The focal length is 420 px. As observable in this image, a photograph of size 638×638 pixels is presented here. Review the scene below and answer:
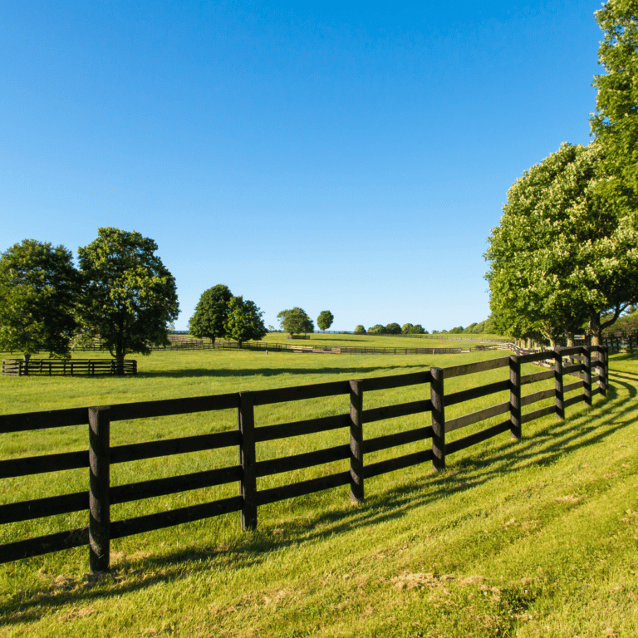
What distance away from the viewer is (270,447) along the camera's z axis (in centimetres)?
983

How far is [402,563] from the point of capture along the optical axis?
3961 millimetres

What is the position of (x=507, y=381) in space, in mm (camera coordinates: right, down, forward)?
(3841, 1280, 8625)

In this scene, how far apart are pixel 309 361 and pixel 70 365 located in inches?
1073

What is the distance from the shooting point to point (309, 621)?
3195 mm

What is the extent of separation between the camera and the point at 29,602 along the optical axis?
366 cm

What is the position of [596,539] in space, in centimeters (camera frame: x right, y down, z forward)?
(271, 216, 413)

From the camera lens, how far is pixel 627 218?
65.7 ft

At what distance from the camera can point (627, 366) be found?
2572 centimetres

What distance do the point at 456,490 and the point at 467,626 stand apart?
3.14 metres

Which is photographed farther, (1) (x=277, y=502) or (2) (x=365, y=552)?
(1) (x=277, y=502)

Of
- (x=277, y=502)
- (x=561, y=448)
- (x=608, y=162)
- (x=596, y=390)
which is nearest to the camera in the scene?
(x=277, y=502)

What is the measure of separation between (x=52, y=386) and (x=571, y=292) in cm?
3279

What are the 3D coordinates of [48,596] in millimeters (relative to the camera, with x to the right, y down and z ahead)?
(-2400, 2466, 3750)

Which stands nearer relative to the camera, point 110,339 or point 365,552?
point 365,552

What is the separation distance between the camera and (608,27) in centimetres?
1728

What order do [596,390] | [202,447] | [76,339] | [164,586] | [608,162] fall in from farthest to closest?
[76,339]
[608,162]
[596,390]
[202,447]
[164,586]

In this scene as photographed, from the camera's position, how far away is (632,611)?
3033mm

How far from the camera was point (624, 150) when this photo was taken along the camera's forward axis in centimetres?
1598

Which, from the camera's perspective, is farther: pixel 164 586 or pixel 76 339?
pixel 76 339

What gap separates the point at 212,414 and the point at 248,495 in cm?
1166

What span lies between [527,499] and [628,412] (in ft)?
23.0

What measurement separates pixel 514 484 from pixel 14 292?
125ft
